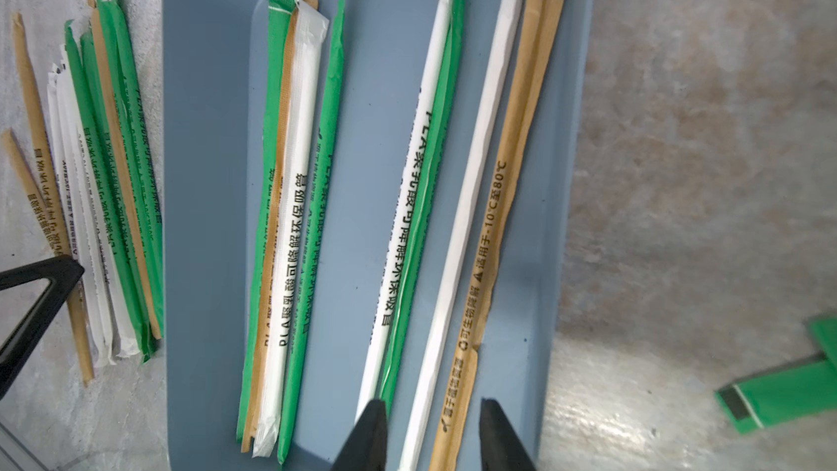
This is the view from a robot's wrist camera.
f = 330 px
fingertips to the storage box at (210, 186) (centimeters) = 16.6
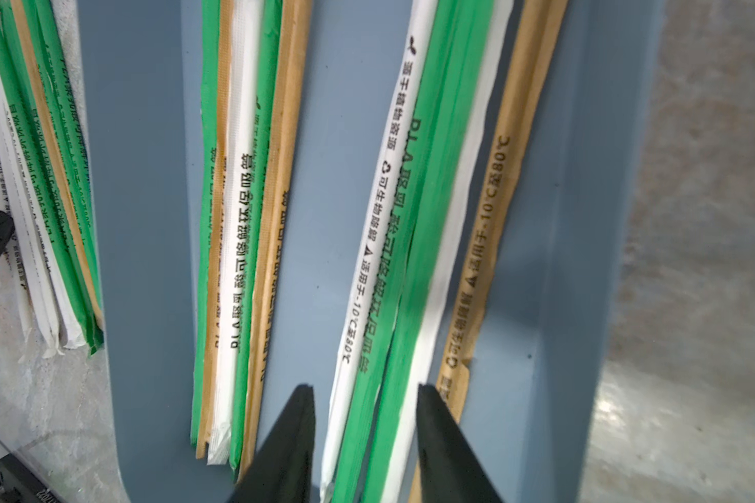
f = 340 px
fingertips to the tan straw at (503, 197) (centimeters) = 6.9
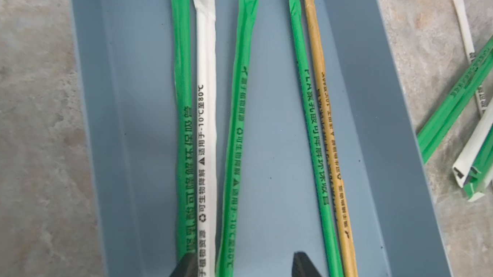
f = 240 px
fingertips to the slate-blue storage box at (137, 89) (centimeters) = 10.2
